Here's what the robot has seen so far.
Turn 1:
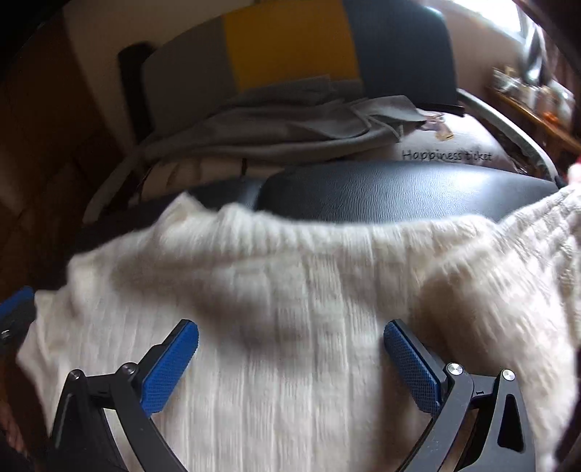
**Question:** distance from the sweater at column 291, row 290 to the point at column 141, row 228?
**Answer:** Around 23.3 cm

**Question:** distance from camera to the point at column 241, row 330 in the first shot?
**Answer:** Around 11.9 cm

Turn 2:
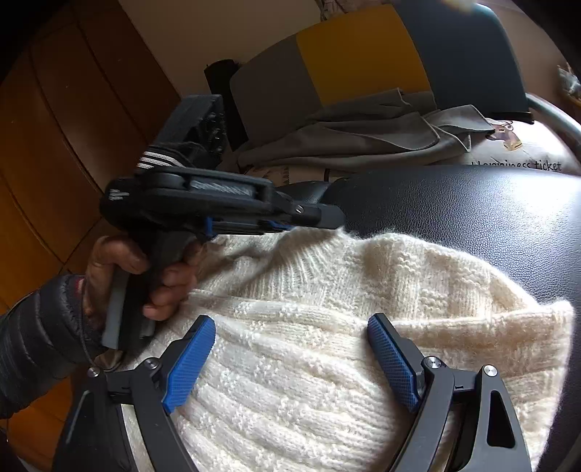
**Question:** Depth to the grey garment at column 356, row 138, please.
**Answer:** Around 47.5 cm

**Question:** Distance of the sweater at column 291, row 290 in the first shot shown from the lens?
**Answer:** Around 11.9 cm

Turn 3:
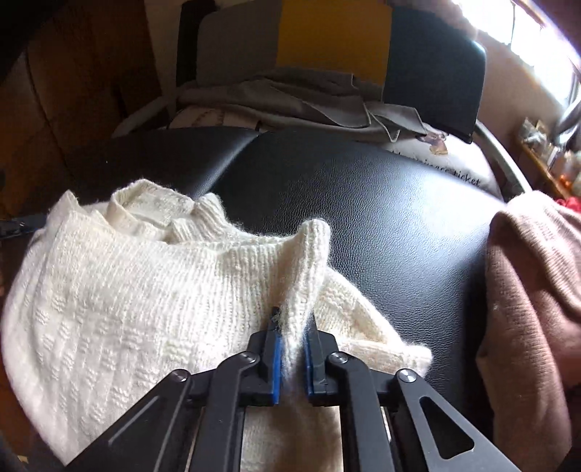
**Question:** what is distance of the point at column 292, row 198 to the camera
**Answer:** Around 22.6 cm

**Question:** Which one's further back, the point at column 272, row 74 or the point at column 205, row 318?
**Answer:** The point at column 272, row 74

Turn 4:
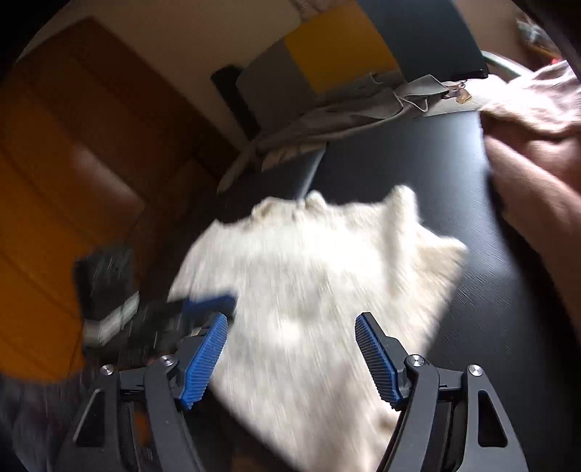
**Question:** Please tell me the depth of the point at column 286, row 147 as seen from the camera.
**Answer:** Around 80.5 cm

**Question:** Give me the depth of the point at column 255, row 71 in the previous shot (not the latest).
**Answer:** Around 61.0 cm

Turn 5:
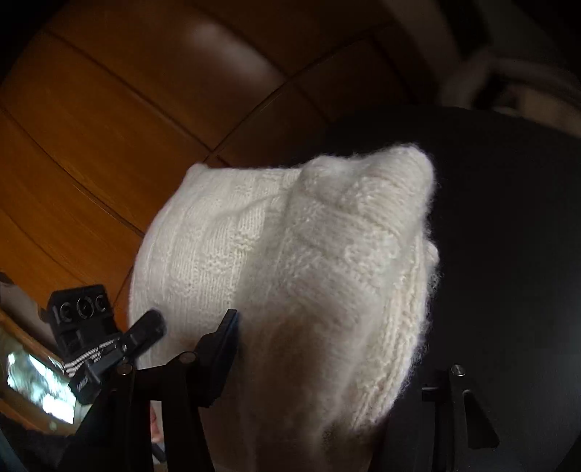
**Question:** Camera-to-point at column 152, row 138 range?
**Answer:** Around 55.9 cm

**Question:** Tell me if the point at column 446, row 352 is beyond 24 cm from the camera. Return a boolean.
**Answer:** False

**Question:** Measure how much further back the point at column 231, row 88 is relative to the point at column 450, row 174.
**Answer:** Around 36.5 cm

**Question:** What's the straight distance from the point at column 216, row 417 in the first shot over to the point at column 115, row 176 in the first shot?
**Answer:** Around 74.4 cm

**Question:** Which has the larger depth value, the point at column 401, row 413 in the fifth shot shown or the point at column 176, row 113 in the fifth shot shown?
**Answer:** The point at column 176, row 113 in the fifth shot shown

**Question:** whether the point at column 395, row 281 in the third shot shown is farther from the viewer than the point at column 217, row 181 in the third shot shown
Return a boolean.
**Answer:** False

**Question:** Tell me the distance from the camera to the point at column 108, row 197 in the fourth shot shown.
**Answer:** Around 85.5 cm

